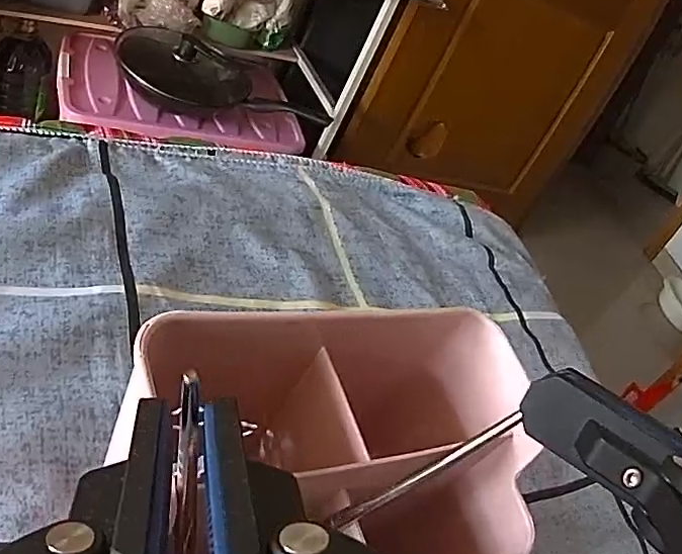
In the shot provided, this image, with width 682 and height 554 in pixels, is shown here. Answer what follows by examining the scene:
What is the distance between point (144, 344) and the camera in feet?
0.557

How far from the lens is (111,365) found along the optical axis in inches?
12.26

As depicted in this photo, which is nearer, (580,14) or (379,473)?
(379,473)

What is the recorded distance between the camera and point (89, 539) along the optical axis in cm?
7.3

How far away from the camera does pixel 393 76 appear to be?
1440 mm

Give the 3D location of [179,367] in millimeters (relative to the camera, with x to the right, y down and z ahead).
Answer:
(-49, 28, 186)

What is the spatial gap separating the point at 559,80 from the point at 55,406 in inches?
66.08

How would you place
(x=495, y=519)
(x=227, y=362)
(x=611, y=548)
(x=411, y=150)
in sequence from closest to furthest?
(x=227, y=362) → (x=495, y=519) → (x=611, y=548) → (x=411, y=150)

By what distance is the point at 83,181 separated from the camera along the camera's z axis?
0.398 meters

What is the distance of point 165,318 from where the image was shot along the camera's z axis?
6.94 inches

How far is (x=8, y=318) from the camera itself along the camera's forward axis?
299mm

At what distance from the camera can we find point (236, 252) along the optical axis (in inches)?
16.56

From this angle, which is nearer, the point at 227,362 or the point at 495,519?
the point at 227,362

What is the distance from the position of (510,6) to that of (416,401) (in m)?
1.388

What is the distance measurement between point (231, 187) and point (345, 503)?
0.997ft

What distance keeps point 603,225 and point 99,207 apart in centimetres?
280.7

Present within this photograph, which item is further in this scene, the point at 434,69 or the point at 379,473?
the point at 434,69

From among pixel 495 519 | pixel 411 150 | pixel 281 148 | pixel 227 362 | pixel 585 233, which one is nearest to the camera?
pixel 227 362

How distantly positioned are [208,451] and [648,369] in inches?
93.02

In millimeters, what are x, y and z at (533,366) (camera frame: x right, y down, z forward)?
(159, 72, 487)

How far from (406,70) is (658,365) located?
1.545 metres

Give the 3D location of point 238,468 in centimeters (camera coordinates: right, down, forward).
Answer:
(-1.6, 3.1, 9.6)

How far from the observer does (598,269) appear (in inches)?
96.18
